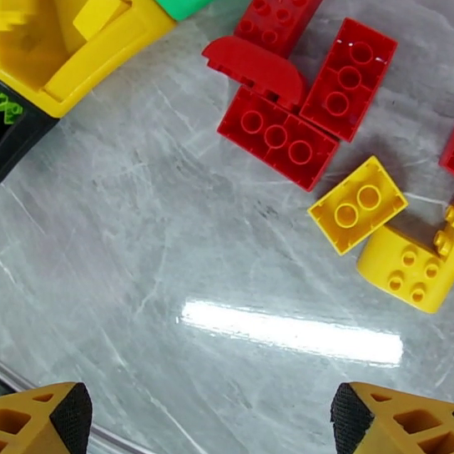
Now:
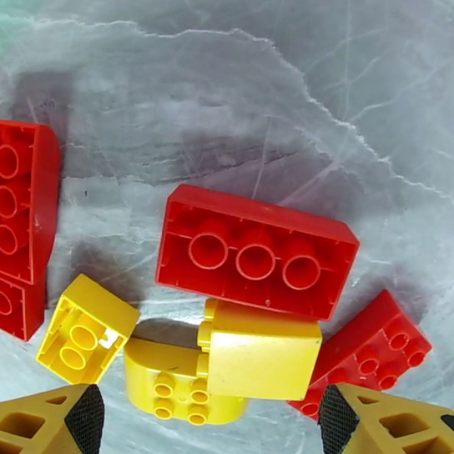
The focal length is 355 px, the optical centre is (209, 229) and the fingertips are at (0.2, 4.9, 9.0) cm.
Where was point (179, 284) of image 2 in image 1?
out of view
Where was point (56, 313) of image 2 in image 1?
[357, 170]
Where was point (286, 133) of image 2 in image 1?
out of view
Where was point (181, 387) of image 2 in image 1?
[419, 262]
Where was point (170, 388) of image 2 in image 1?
[414, 259]
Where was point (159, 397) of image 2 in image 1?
[400, 268]
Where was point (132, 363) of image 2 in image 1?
[389, 233]
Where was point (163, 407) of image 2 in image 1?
[398, 278]
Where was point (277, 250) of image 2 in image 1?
out of view
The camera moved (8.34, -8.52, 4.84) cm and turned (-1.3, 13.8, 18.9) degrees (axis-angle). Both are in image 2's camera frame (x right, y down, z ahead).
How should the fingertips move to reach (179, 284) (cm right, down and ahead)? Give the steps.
In image 1: out of view, so can't triangulate
Estimated depth ~ 11.9 cm
Right of the camera = (x - centre x) * depth / focal length = (179 - 209) * 11.9 / 355 = -1.0 cm
Down from the camera = (y - centre y) * depth / focal length = (284 - 229) * 11.9 / 355 = 1.8 cm
Offset = (right, down, depth) - fingertips = (-1.0, 1.8, 11.9) - (0.2, 4.9, 9.0) = (-1.2, -3.1, 2.9) cm
Between the fingers? no
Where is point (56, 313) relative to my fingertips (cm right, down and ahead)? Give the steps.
In image 1: (357, 170)
Lens distortion: too large to triangulate
Estimated depth ~ 13.1 cm
Right of the camera ~ -6.2 cm
Down from the camera ~ 3.4 cm
Offset = (right, down, depth) - fingertips = (-6.2, 3.4, 13.1) - (0.2, 4.9, 9.0) = (-6.4, -1.5, 4.1) cm
Between the fingers? no
